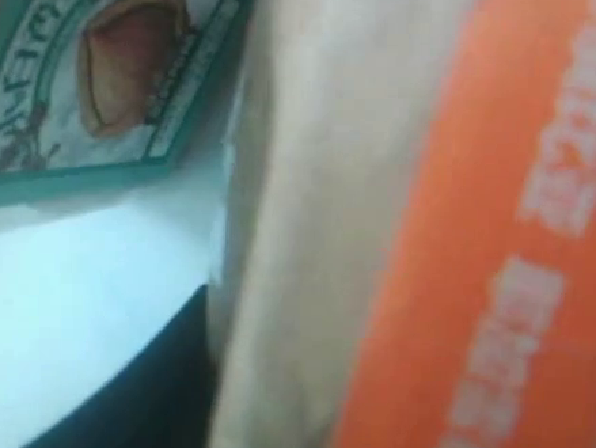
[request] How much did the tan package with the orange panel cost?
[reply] The photo doesn't show a price, so I can't tell what it cost.
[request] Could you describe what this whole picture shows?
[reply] It's a blurry close-up of a tan, paper-like package with an orange panel and pale lettering on the right. At the upper left there is a green-edged package with a picture of something brown on it. Below that are a pale, bluish-white surface and a dark area.
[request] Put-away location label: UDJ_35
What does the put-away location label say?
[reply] It says UDJ_35.
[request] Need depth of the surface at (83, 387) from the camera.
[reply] ~9.1 inches
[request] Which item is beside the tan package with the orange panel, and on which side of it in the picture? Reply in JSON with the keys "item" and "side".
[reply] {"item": "green-edged package with a brown picture", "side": "left"}
